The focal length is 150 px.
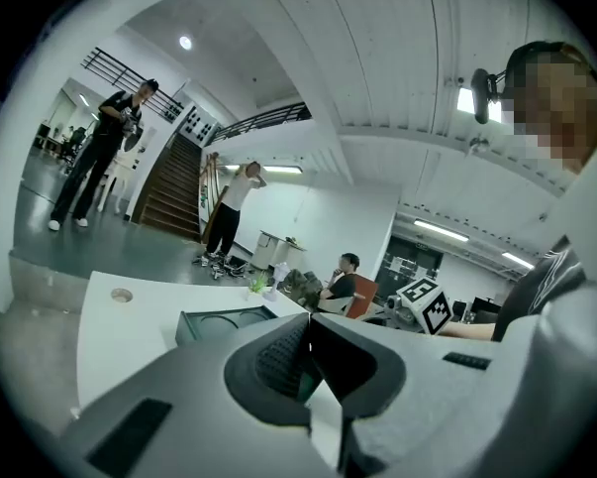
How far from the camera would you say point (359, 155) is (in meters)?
2.236

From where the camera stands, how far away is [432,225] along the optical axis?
2286 millimetres

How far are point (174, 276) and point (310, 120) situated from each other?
111.84 inches

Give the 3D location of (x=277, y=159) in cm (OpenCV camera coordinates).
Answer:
(-54.2, -203.5, 355.5)

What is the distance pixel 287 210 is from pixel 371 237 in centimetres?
197.5

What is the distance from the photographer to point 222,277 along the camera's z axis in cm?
175.1

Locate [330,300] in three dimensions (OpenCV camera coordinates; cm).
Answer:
(33.2, 65.8, 149.1)

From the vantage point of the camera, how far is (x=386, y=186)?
8.395 ft

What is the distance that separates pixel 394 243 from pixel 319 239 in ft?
9.363

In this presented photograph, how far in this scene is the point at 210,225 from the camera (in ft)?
8.898

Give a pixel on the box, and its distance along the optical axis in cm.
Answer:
(217,323), 26.7 cm

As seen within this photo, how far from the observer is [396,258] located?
4.009 metres

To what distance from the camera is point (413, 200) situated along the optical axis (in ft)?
8.512

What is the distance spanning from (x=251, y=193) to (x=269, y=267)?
94.88 inches

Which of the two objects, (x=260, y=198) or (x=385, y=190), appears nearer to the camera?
(x=385, y=190)

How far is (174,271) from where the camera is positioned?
132.1cm

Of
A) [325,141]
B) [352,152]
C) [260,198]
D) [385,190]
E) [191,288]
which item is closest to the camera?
[191,288]
